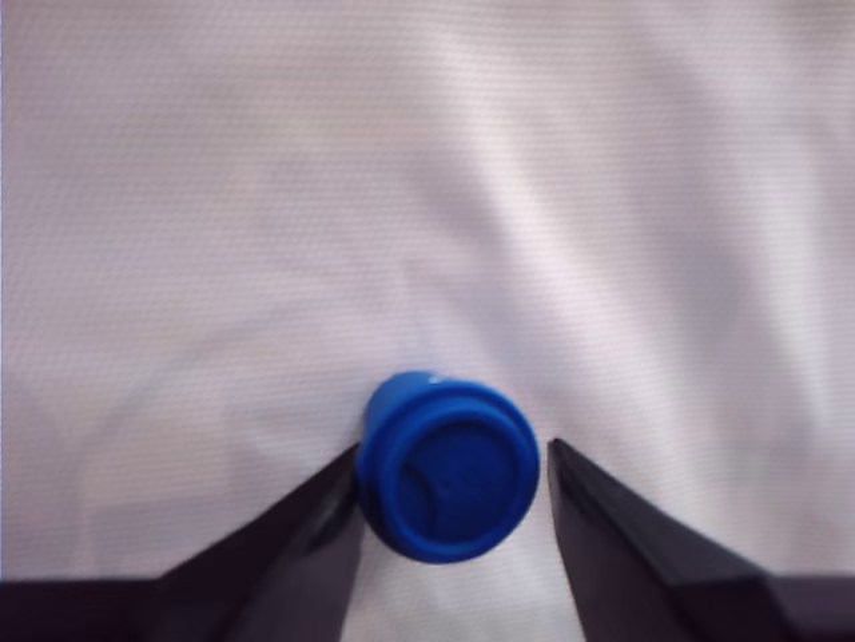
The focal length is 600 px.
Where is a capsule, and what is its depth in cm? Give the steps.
Position in the image: (449, 467)
Opposite edges: (428, 562), (465, 381)
Apparent span = √((465 - 428)² + (562 - 381)²) = 185 px
Real span ≈ 3.4 cm
Depth = focal length · real span / apparent span = 600 · 3.4 / 185 = 11.0 cm
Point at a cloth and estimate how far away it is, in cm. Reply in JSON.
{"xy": [428, 202], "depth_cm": 14.8}
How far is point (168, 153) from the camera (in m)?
0.13
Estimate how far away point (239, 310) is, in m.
0.14
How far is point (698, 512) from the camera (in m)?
0.18
